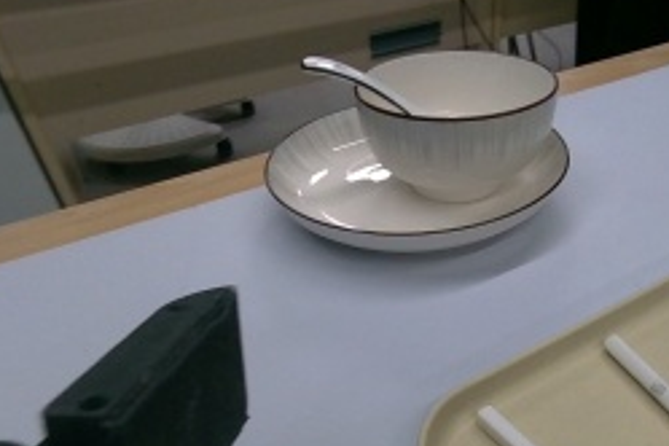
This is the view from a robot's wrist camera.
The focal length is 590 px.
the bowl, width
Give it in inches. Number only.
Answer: 3.9
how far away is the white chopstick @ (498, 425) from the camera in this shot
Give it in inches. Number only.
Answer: 8.5
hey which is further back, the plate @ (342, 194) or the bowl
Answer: plate
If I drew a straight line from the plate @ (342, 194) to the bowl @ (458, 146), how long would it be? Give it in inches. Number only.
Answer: 3.8
